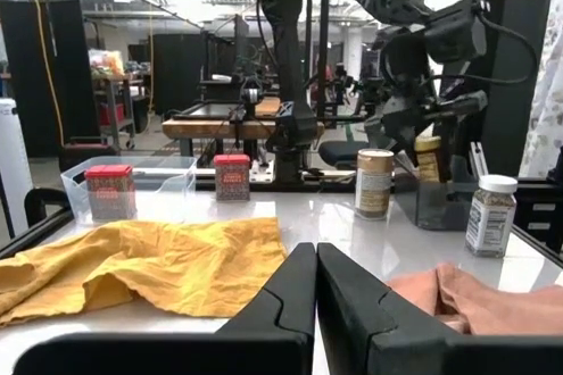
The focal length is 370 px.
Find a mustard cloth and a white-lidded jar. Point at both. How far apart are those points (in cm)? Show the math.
Mustard cloth: pixel (197, 267), depth ~ 45.5 cm
White-lidded jar: pixel (493, 201), depth ~ 47.7 cm
Offset in the image plane ~ 38.8 cm
Depth offset = 47.7 - 45.5 = 2.2 cm
Distance = sqrt(offset in the image plane**2 + depth offset**2) = sqrt(38.8**2 + 2.2**2) = 38.9 cm
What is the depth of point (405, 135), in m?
0.59
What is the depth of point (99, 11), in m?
3.95
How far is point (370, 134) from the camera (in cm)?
62.9
